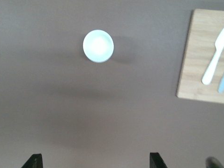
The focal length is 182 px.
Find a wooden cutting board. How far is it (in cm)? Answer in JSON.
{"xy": [196, 69], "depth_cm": 49.7}
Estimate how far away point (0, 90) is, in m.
0.590
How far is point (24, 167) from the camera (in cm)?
12.5
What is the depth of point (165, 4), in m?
0.476
